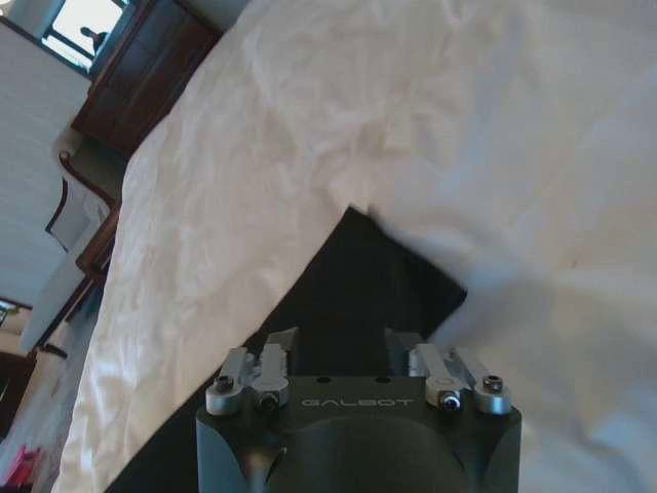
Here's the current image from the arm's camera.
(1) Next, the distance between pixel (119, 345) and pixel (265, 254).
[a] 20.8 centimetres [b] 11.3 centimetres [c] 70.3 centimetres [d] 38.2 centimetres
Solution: [d]
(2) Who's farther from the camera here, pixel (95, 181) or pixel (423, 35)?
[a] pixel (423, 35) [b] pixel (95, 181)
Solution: [b]
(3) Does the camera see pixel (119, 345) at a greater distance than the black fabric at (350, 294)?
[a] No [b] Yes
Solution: [b]
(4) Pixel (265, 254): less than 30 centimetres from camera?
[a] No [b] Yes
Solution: [a]
